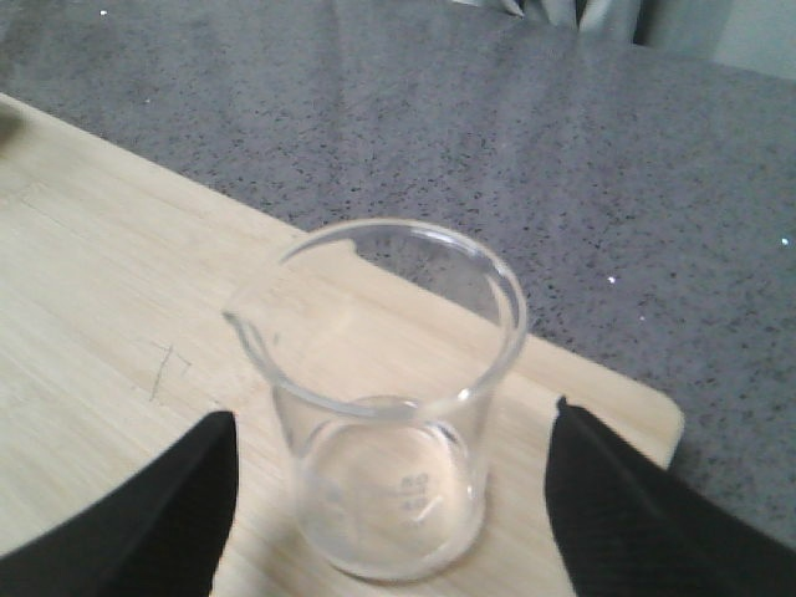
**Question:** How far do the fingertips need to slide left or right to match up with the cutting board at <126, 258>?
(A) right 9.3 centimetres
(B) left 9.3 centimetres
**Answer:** (B) left 9.3 centimetres

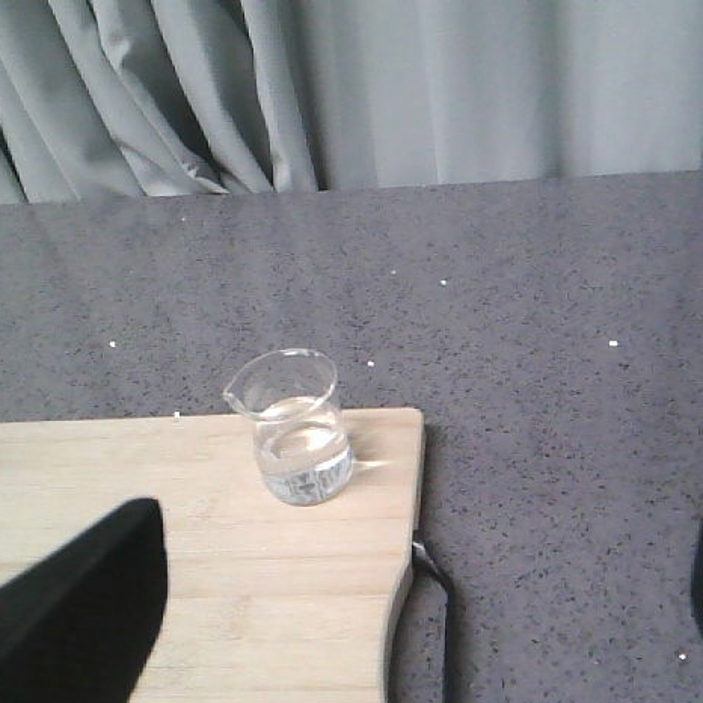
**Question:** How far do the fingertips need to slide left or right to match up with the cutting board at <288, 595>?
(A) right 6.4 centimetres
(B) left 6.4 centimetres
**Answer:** (B) left 6.4 centimetres

